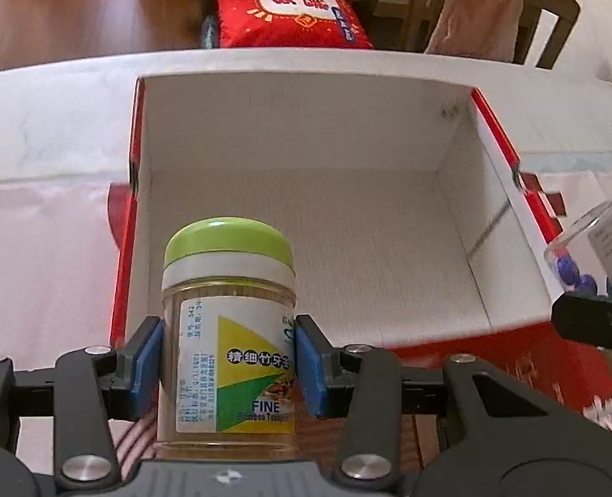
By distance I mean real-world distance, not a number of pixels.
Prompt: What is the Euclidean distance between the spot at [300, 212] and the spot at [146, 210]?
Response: Straight line: 13.1cm.

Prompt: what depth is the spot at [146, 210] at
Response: Roughly 32.6cm.

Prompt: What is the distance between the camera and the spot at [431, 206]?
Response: 42.8cm or so.

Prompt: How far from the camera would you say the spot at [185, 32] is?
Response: The spot at [185, 32] sits about 181.9cm away.

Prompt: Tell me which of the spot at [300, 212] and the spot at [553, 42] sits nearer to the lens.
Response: The spot at [300, 212], I think.

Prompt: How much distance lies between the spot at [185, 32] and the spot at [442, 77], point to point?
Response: Estimated: 158.5cm.

